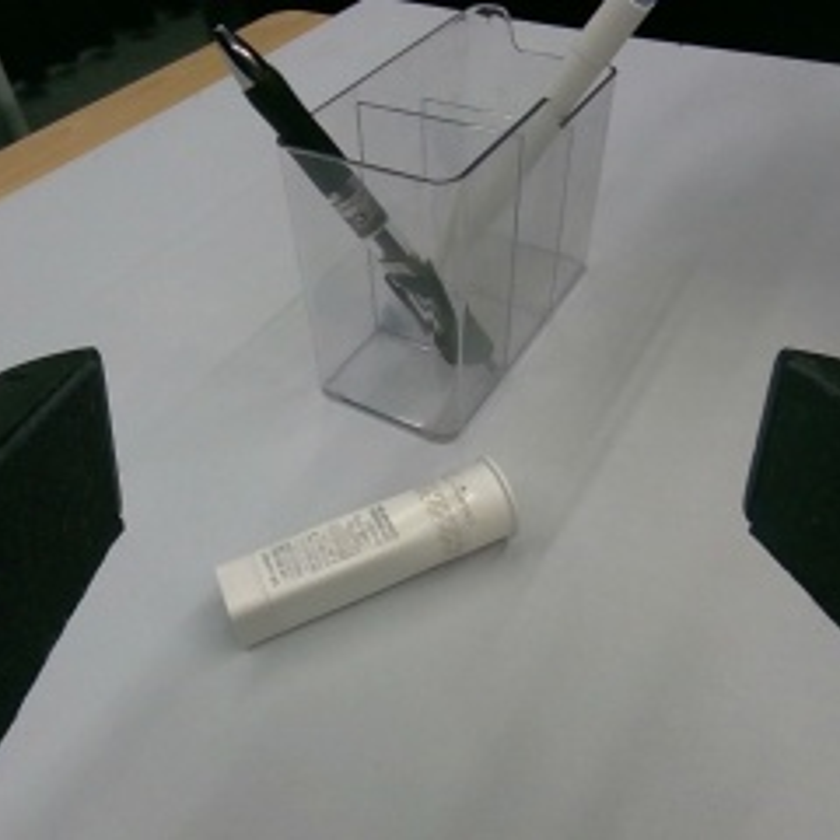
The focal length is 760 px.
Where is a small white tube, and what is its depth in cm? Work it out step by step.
Position in the image: (320, 568)
Endpoints: (227, 608), (509, 492)
Apparent span = sqrt((509 - 227)^2 + (608 - 492)^2) = 305 px
Actual span ≈ 8.7 cm
Distance from the camera = focal length * actual span / apparent span = 760 * 8.7 / 305 = 21.7 cm
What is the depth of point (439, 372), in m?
0.252
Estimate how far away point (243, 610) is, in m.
0.210
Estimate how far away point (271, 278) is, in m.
0.353
